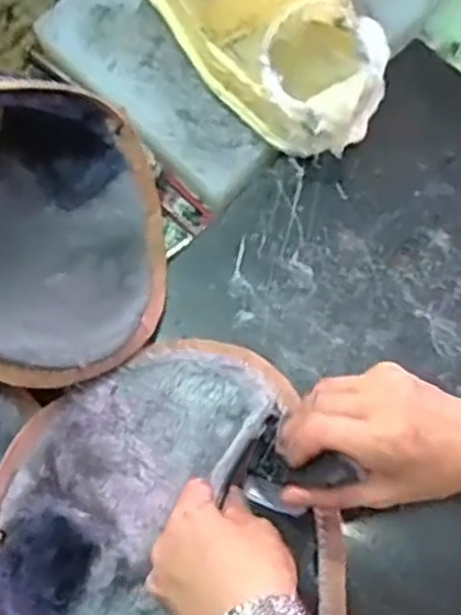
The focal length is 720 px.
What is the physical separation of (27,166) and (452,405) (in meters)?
0.34

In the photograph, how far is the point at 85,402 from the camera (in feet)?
1.48

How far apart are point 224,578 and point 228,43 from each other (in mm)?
360

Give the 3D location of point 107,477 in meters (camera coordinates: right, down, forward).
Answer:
(-0.077, 0.105, 0.432)

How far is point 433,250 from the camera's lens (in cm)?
50.3

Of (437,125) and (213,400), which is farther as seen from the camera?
(437,125)

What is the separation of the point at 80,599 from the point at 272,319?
0.722 feet

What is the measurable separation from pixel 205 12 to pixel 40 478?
31.0cm

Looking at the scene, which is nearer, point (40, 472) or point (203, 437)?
point (40, 472)

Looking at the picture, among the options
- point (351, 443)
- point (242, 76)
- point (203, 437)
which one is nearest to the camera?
point (351, 443)

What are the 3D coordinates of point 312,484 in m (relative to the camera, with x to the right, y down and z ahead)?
(0.043, 0.094, 0.373)

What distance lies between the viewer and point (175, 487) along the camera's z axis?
43.7 cm

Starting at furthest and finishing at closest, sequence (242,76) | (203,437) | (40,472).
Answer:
1. (242,76)
2. (203,437)
3. (40,472)

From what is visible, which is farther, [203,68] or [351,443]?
[203,68]

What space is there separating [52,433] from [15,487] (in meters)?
0.05

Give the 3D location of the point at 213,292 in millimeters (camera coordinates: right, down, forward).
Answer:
(-12, -9, 499)

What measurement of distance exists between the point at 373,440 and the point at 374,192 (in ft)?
0.72

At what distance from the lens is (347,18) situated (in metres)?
0.50

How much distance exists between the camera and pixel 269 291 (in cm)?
49.7

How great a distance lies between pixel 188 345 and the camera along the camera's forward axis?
47.3 centimetres

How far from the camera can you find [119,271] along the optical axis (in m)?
0.49

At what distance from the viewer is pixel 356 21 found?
50.4cm

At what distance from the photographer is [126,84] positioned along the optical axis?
0.55 meters
